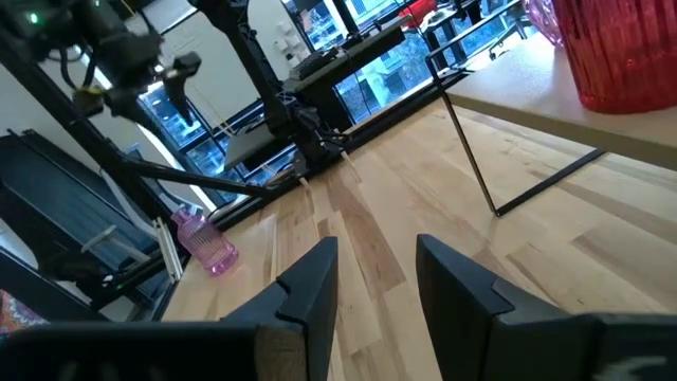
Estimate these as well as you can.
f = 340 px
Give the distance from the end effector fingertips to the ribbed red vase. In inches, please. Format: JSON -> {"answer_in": 5}
